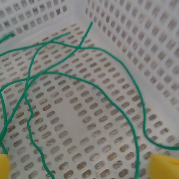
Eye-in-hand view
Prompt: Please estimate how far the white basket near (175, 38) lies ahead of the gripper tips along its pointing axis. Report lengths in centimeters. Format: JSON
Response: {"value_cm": 8.8}

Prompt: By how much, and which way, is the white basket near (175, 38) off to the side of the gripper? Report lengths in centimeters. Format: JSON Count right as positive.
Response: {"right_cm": 8.6}

